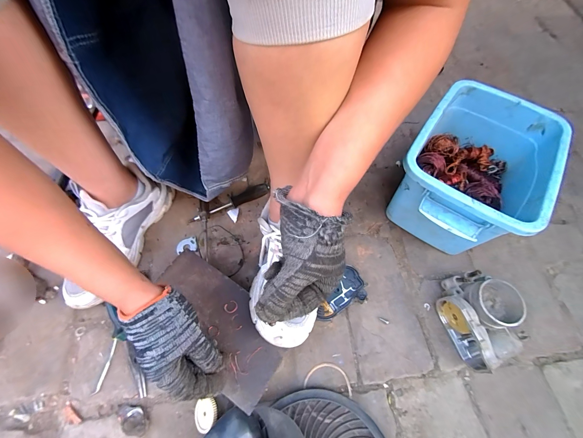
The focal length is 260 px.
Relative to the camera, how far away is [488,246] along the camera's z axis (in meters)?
0.491

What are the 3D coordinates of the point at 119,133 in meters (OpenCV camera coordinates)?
(-0.211, -0.105, 0.316)

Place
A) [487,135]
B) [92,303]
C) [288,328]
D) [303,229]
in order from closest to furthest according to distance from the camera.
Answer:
[303,229] → [288,328] → [92,303] → [487,135]

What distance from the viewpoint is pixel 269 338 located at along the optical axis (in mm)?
323

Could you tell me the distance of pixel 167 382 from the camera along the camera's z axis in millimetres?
270

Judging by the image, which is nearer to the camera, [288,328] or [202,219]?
[288,328]

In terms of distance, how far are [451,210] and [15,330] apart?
2.333ft

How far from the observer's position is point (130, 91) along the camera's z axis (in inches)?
13.20

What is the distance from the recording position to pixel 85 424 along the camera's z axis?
0.363 metres

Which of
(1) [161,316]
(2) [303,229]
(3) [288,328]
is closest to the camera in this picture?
(2) [303,229]

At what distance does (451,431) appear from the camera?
0.360 metres

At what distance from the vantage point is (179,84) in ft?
1.184

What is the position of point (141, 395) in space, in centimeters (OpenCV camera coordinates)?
(-22.3, 26.1, 38.0)

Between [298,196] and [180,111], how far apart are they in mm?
261

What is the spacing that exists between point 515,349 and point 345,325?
23.5cm

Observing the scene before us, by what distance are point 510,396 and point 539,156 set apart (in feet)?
1.246

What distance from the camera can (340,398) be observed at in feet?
1.200

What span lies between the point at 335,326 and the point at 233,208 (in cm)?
30.2

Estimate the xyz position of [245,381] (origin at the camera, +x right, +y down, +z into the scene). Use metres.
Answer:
(-0.060, 0.211, 0.334)

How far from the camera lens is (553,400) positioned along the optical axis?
376 millimetres

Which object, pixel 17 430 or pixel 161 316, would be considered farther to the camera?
pixel 17 430

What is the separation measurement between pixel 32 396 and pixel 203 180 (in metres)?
0.409

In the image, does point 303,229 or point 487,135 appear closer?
point 303,229
